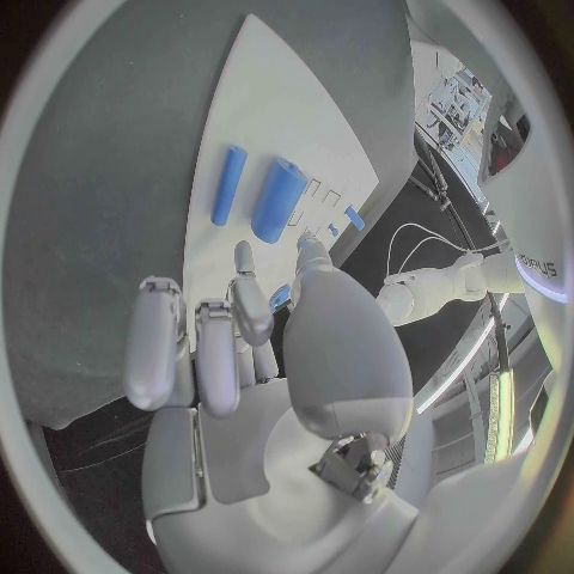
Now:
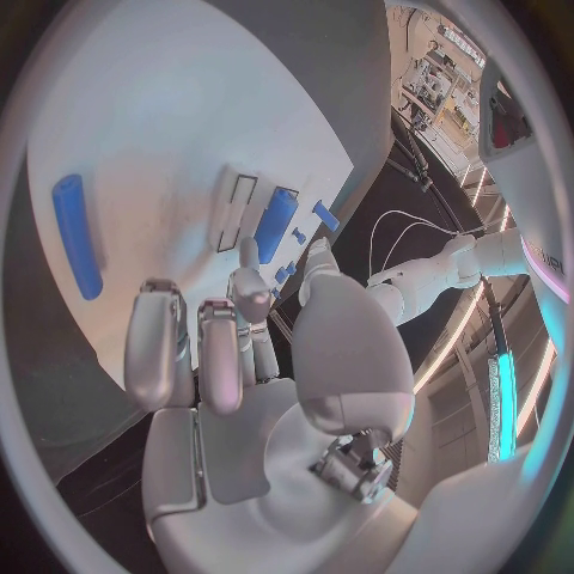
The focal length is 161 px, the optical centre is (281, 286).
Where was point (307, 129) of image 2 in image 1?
[351, 152]
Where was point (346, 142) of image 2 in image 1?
[375, 162]
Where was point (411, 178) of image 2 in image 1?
[431, 197]
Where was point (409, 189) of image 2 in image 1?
[429, 208]
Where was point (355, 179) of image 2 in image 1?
[380, 191]
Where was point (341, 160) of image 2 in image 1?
[368, 174]
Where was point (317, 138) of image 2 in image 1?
[356, 158]
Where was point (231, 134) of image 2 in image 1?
[312, 151]
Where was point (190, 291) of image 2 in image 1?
[259, 248]
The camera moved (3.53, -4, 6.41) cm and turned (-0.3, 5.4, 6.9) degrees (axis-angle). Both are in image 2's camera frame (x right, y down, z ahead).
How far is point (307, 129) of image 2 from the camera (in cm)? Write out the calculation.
In image 1: (351, 152)
Lens distortion: too large to triangulate
Estimated depth ~ 12.3 cm
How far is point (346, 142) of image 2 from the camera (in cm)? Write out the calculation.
In image 1: (375, 162)
Lens distortion: too large to triangulate
Estimated depth ~ 19.1 cm
